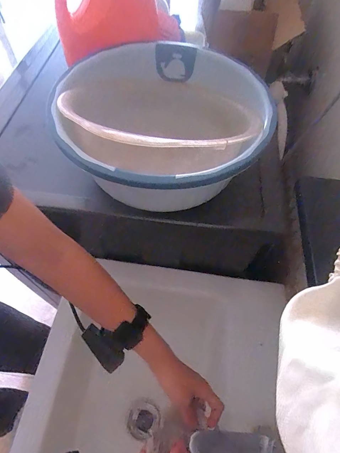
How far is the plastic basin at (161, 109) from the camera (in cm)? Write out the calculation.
Edges: (48, 124), (276, 124)
Actual size ≈ 37.4 cm
Size in pixels = 276 − 48 = 228 px
Focal length ≈ 280 px
Depth = focal length × actual size ÷ size in pixels = 280 × 37.4 ÷ 228 = 45.9 cm
